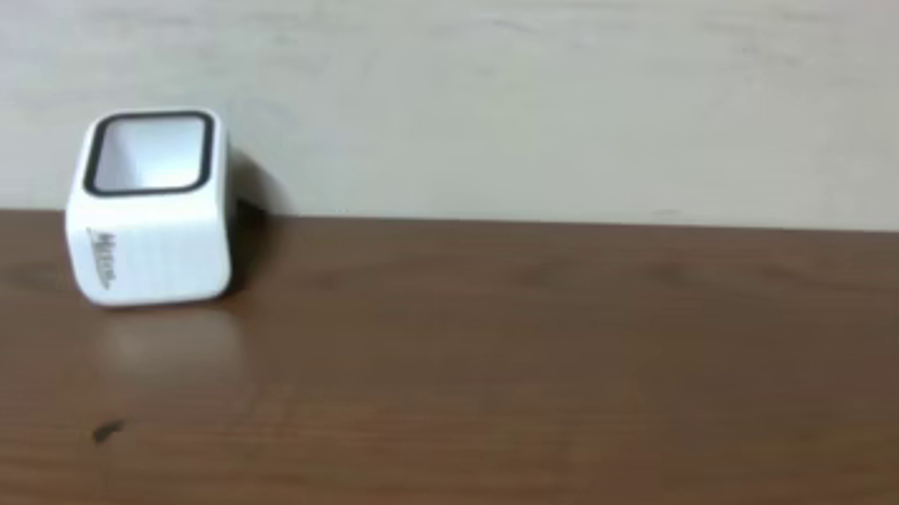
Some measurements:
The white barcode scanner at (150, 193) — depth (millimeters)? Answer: 476
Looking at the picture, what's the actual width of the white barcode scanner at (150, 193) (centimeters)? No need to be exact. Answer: 9
